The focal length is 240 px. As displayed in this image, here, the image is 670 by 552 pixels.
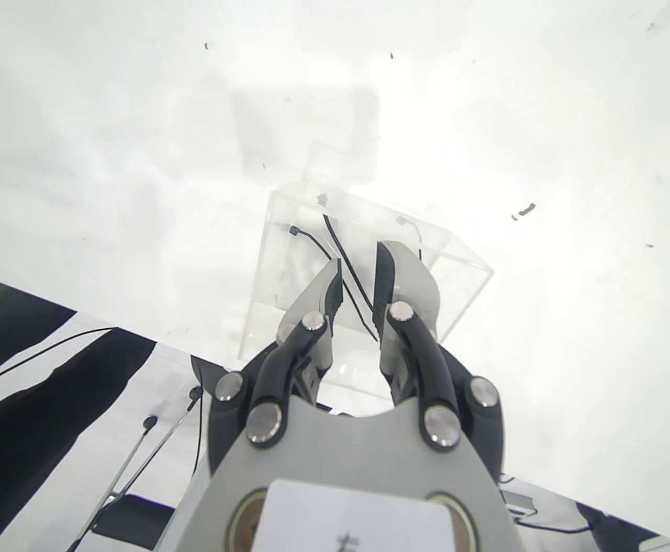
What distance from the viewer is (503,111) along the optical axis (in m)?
0.106

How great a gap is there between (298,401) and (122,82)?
15.4cm

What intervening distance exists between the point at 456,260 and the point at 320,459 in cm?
11.8

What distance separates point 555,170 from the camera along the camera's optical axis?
115 mm

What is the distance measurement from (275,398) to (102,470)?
2471 mm

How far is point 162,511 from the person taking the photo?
30.54 inches

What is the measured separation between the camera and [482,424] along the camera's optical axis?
63 mm

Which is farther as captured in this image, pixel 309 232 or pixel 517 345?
pixel 517 345

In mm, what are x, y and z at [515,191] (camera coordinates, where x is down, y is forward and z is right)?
(-35, 120, 83)

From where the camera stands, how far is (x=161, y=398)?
1135 mm

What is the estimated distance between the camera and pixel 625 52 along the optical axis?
0.311 ft

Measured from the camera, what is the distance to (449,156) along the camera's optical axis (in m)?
0.114

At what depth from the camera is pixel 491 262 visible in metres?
0.139

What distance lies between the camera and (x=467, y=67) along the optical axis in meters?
0.099

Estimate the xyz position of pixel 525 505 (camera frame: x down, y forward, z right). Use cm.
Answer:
(176.6, 165.2, 121.6)

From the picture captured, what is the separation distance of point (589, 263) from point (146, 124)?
249 millimetres

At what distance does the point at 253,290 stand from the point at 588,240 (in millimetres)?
202

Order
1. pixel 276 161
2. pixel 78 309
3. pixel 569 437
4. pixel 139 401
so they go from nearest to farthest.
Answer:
pixel 276 161 → pixel 78 309 → pixel 569 437 → pixel 139 401

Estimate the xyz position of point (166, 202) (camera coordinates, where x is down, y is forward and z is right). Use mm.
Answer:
(-31, 128, -104)

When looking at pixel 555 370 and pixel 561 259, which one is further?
pixel 555 370

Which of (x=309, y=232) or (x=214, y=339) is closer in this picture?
(x=309, y=232)

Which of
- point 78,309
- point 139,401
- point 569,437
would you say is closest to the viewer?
point 78,309

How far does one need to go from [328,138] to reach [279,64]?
3.4 centimetres
